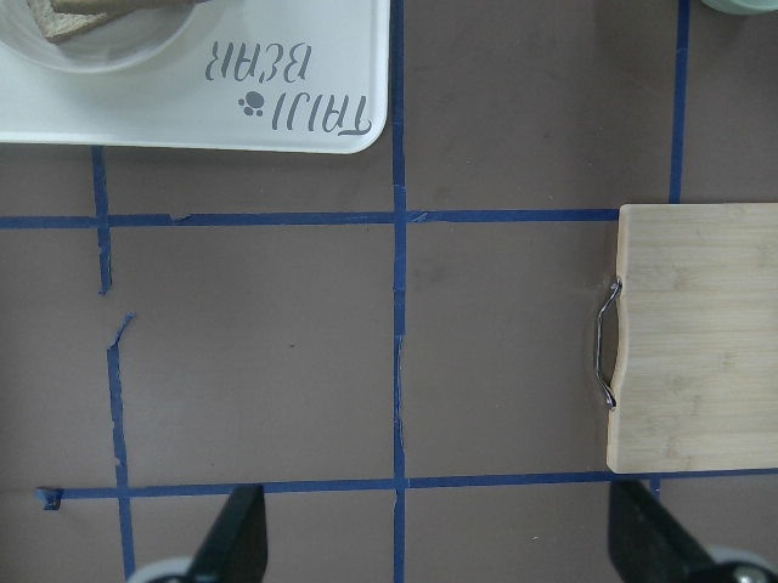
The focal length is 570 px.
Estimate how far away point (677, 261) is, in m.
0.474
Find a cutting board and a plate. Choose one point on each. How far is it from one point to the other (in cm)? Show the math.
Cutting board: at (695, 373), depth ≈ 48.9 cm
Plate: at (128, 41), depth ≈ 43.7 cm
Gap in the image plane ≈ 53.8 cm
Depth gap = 48.9 − 43.7 = 5.2 cm
Distance = √(gap in the image plane² + depth gap²) = √(53.8² + 5.2²) = 54.1 cm
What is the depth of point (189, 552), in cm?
50.5
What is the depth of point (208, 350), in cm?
47.8
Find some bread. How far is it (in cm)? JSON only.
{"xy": [57, 27], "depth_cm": 41.8}
